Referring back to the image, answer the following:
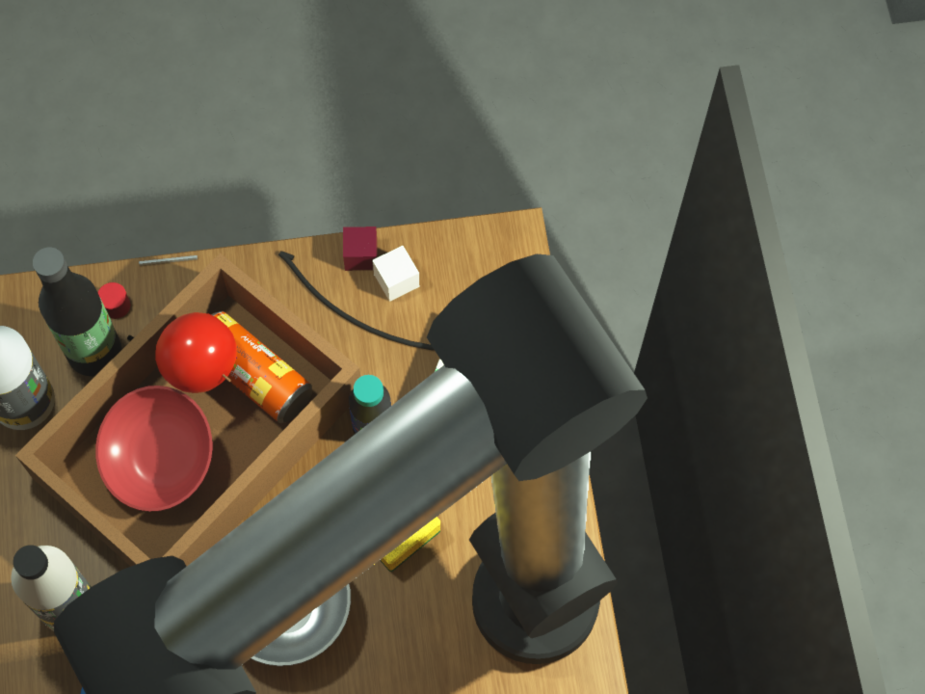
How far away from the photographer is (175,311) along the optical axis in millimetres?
1800

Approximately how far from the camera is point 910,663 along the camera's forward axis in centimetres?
241.3

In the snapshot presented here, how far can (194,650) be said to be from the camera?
44.11 inches

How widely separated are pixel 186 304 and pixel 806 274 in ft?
3.834

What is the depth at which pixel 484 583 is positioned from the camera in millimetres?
1735

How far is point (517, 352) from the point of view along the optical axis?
3.430ft

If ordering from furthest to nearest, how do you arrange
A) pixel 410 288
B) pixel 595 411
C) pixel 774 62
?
pixel 774 62, pixel 410 288, pixel 595 411

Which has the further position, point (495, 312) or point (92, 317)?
point (92, 317)

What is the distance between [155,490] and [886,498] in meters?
1.181

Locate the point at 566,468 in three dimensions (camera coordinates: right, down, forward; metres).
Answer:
(0.072, 0.085, 1.196)

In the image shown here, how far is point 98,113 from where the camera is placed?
2.732m

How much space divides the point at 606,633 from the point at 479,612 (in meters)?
0.136

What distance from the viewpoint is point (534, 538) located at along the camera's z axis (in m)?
1.365

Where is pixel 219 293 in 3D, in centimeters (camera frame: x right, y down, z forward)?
(-26.4, -5.8, 186.1)

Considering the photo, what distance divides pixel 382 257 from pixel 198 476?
31.1 cm

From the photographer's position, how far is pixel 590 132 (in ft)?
8.944
